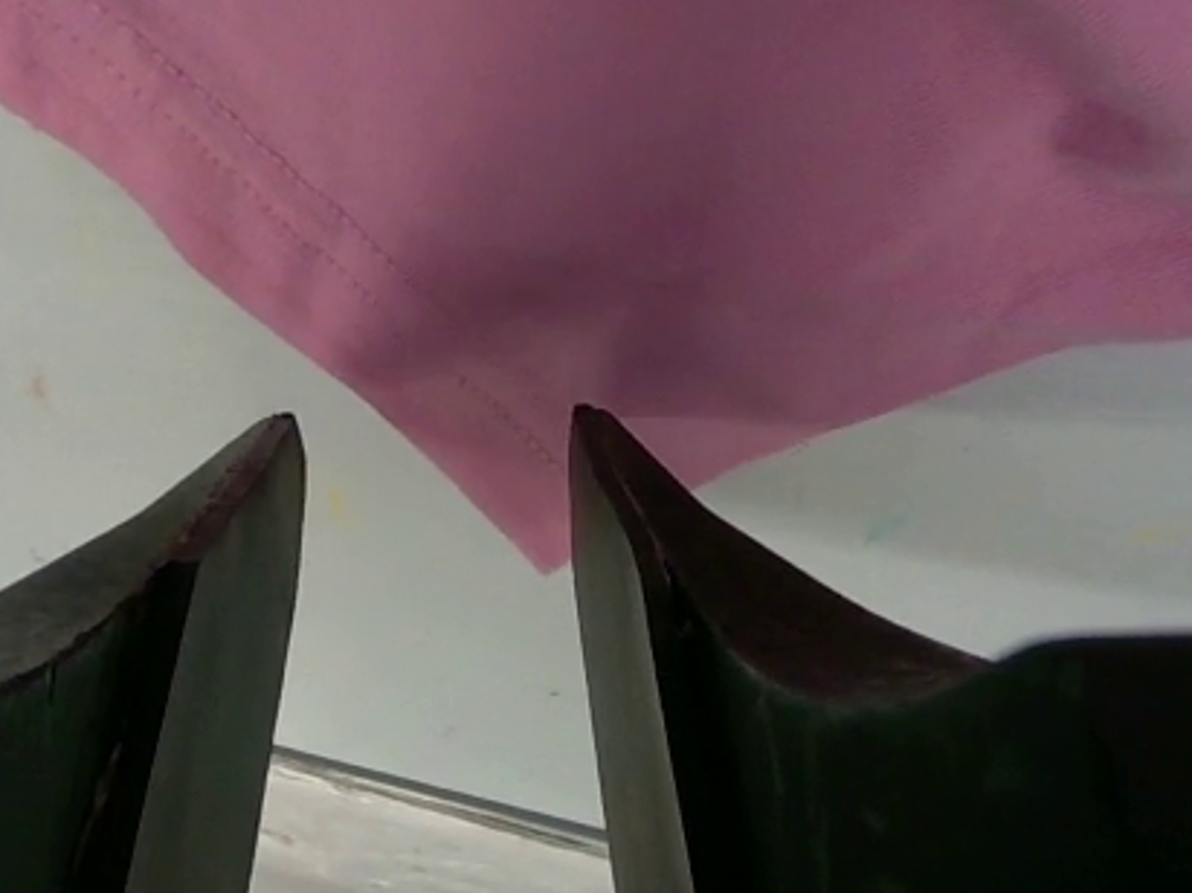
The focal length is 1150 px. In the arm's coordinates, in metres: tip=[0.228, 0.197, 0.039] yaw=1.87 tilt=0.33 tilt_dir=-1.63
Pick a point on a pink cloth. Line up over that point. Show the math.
Pink cloth: at (743, 15)
Going straight down, the gripper lands at: (464, 367)
Gap right in the image ≈ 0.029 m
Gap up in the image ≈ 0.060 m
Image right, in the arm's axes = (cos(yaw), sin(yaw)) = (cos(1.87), sin(1.87)) = (-0.295, 0.956)
Image up, in the arm's axes = (-sin(yaw), cos(yaw)) = (-0.956, -0.295)
Move = gap right × image right + gap up × image up = 0.029 × (-0.295, 0.956) + 0.060 × (-0.956, -0.295) = (-0.066, 0.010) m
Goal = tip + move = (0.228, 0.197) + (-0.066, 0.010) = (0.162, 0.207) m
Distance to move = √((-0.066)² + 0.010²) = 0.067 m
Lined up before moving (within 0.02 m)? 0.067 ≥ 0.02, so no
